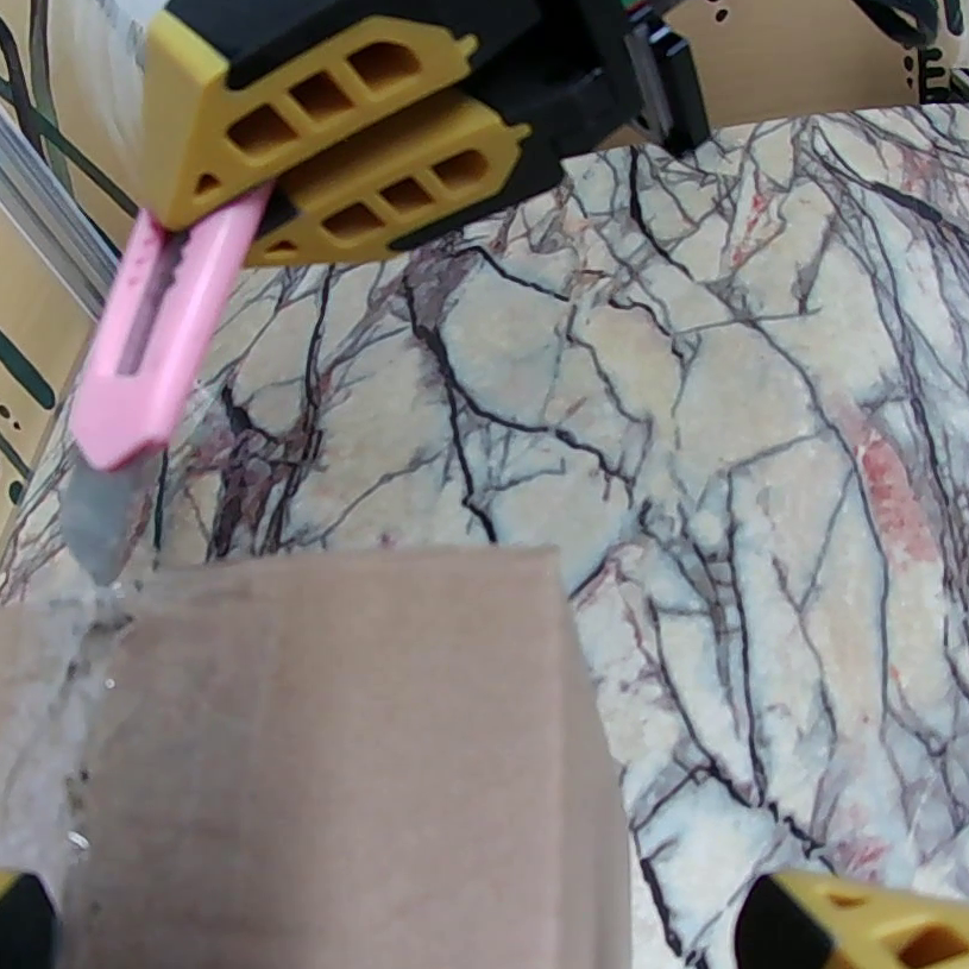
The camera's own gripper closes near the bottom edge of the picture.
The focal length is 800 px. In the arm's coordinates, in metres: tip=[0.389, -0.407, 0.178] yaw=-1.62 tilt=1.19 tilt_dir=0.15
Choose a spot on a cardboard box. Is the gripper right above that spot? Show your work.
Cardboard box: at (344, 895)
Going straight down, the gripper lands at: (357, 902)
Error right in the image ≈ 0.002 m
Error up in the image ≈ -0.001 m
Image right, in the arm's axes = (cos(yaw), sin(yaw)) = (cos(-1.62), sin(-1.62)) = (-0.049, -0.999)
Image up, in the arm's axes = (-sin(yaw), cos(yaw)) = (0.999, -0.049)
Move = error right × image right + error up × image up = 0.002 × (-0.049, -0.999) + (-0.001) × (0.999, -0.049) = (-0.001, -0.002) m
Target = tip + move = (0.389, -0.407) + (-0.001, -0.002) = (0.388, -0.409) m
Length of the move = √((-0.001)² + (-0.002)²) = 0.002 m
Lined up (within 0.02 m)? 0.002 < 0.02, so yes
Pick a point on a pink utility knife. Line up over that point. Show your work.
Pink utility knife: at (169, 291)
Going straight down, the gripper lands at: (357, 902)
Error right in the image ≈ -0.021 m
Error up in the image ≈ 0.097 m
Image right, in the arm's axes = (cos(yaw), sin(yaw)) = (cos(-1.62), sin(-1.62)) = (-0.049, -0.999)
Image up, in the arm's axes = (-sin(yaw), cos(yaw)) = (0.999, -0.049)
Move = error right × image right + error up × image up = -0.021 × (-0.049, -0.999) + 0.097 × (0.999, -0.049) = (0.098, 0.016) m
Target = tip + move = (0.389, -0.407) + (0.098, 0.016) = (0.487, -0.391) m
Length of the move = √(0.098² + 0.016²) = 0.099 m
Lined up already (within 0.02 m)? 0.099 ≥ 0.02, so no
